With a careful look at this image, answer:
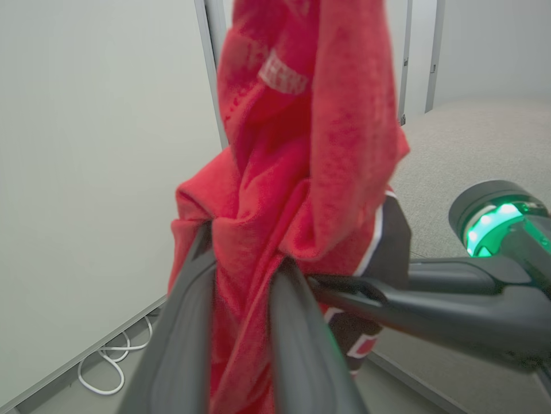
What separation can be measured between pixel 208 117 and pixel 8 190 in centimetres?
44.3

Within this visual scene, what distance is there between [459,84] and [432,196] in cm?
108.2

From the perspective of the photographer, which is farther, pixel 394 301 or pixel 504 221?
pixel 504 221

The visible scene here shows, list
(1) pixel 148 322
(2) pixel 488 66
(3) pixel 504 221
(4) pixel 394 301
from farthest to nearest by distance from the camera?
(2) pixel 488 66 → (1) pixel 148 322 → (3) pixel 504 221 → (4) pixel 394 301

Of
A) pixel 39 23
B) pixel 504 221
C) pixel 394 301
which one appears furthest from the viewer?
pixel 39 23

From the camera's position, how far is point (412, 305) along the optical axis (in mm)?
93

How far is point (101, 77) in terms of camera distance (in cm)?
49.7

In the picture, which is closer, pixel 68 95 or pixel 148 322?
pixel 68 95

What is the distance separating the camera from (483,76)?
118.7 centimetres

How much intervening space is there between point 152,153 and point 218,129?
0.188 metres

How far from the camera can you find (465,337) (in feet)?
0.298

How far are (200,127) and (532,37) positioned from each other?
122.7 centimetres

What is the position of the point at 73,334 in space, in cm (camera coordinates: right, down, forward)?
(-45.4, 29.1, 59.1)

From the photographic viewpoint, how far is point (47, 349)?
55.6 centimetres

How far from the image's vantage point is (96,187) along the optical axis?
54.5 centimetres

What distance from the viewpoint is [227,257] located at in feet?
0.269

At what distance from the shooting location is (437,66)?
4.303 feet

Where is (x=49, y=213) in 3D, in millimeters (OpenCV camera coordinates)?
(-433, 12, 493)

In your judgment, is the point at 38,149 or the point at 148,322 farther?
the point at 148,322

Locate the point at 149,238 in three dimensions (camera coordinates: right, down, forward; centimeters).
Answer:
(-30.8, 7.8, 66.7)

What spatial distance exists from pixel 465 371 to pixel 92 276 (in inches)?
27.27

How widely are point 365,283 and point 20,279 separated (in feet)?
2.158

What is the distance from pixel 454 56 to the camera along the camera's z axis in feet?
4.069
